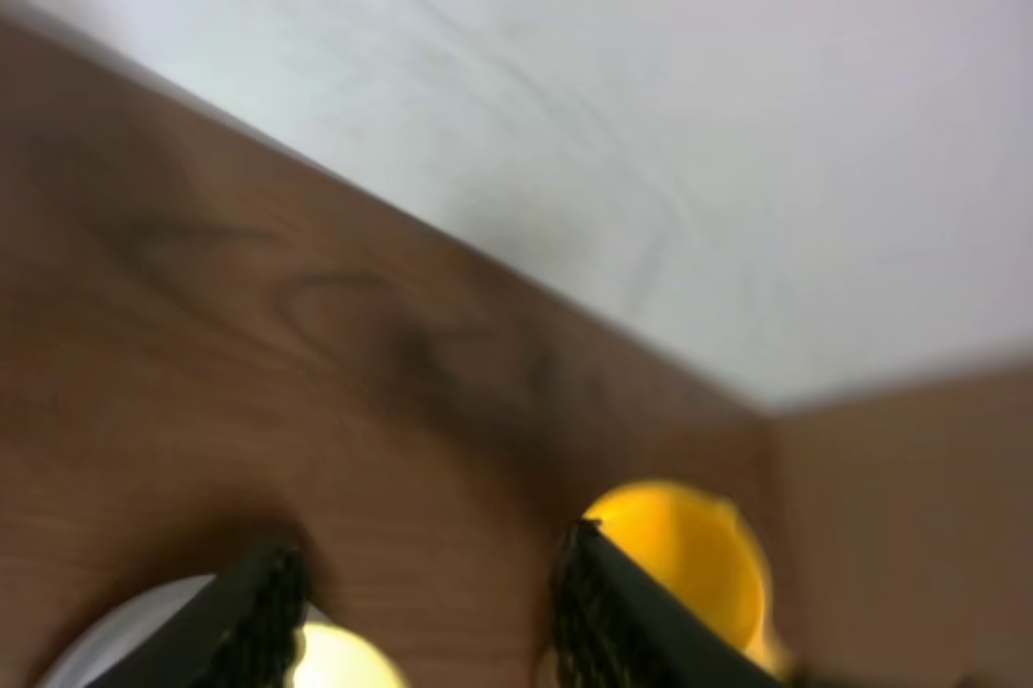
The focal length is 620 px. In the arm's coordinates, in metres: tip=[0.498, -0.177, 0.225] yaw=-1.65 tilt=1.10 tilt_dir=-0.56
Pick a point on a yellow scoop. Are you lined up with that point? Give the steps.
Yellow scoop: pixel (674, 526)
Going straight down, the gripper lands at: (37, 609)
Error right in the picture: about 0.139 m
Error up in the picture: about 0.026 m
Picture right, in the arm's axes = (cos(yaw), sin(yaw)) = (cos(-1.65), sin(-1.65)) = (-0.079, -0.997)
Picture up, in the arm's axes = (-sin(yaw), cos(yaw)) = (0.997, -0.079)
Move = error right * picture right + error up * picture up = 0.139 * (-0.079, -0.997) + 0.026 * (0.997, -0.079) = (0.015, -0.141) m
Goal = tip + move = (0.498, -0.177) + (0.015, -0.141) = (0.513, -0.318) m
Distance to move = sqrt(0.015^2 + (-0.141)^2) = 0.142 m
Lined up (within 0.02 m)? 0.142 >= 0.02, so no
